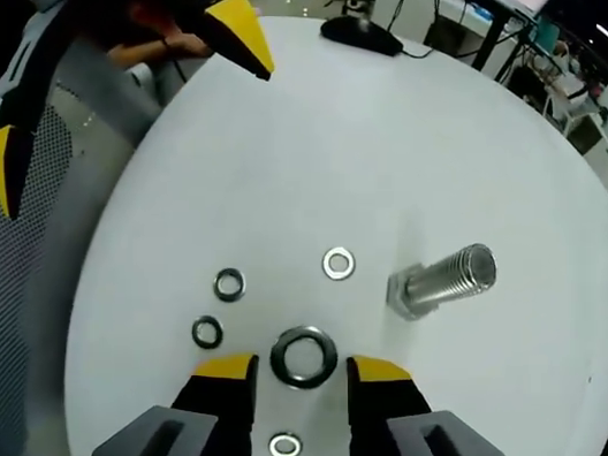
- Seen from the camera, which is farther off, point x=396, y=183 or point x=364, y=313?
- Point x=396, y=183.
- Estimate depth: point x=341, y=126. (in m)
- 0.181 m.
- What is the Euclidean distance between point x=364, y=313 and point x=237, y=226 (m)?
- 0.090 m.
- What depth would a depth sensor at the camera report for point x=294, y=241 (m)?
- 0.142 m.
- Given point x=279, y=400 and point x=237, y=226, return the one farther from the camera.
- Point x=237, y=226.
